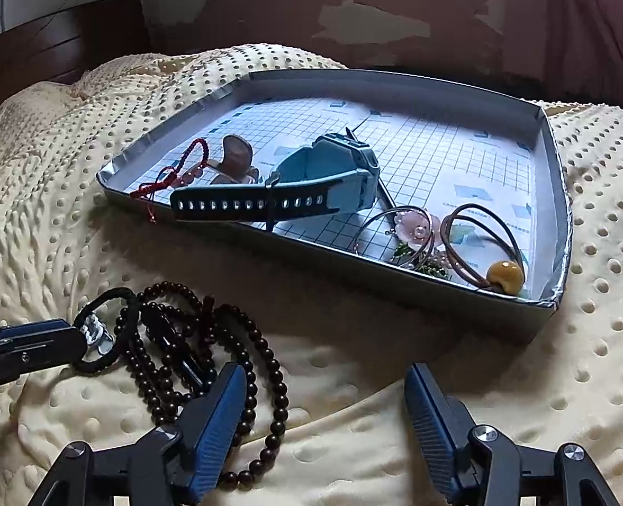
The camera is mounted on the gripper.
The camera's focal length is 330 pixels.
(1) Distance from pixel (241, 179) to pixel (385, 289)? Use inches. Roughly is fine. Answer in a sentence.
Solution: The estimated distance from pixel (241, 179) to pixel (385, 289) is 4 in.
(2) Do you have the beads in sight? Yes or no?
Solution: yes
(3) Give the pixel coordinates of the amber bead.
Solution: (504, 271)
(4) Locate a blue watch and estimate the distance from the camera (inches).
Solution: (298, 183), 6 in
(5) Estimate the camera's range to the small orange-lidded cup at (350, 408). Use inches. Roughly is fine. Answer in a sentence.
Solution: I don't see the small orange-lidded cup anywhere in the frame.
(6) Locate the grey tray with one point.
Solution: (346, 268)
